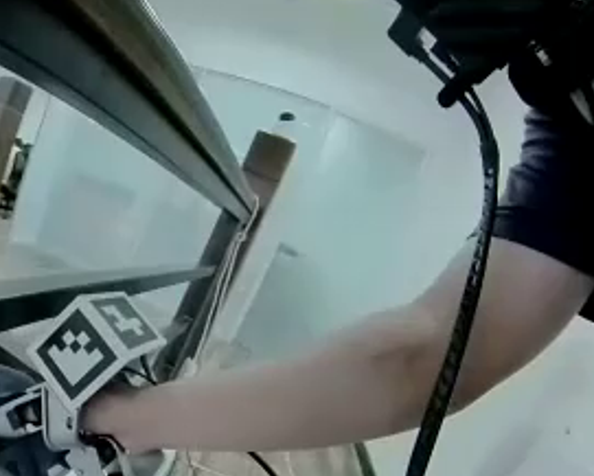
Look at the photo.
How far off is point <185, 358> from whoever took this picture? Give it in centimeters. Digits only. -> 94.1
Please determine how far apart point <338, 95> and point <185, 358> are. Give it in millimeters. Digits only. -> 2836
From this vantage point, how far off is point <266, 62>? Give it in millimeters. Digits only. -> 3074
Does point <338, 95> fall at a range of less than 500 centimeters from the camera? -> Yes.
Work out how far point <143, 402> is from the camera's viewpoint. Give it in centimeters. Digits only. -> 19.7
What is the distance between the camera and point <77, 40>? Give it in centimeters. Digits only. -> 15.8
